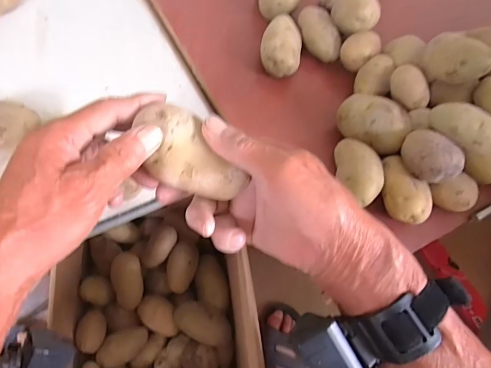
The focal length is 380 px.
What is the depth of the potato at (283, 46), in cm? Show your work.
Edge pixels: (281, 14), (281, 78)
Actual size ≈ 8.7 cm
Size in the image = 78 - 14 = 64 px
Depth = focal length × actual size / size in the image = 380 × 8.7 / 64 = 51.7 cm
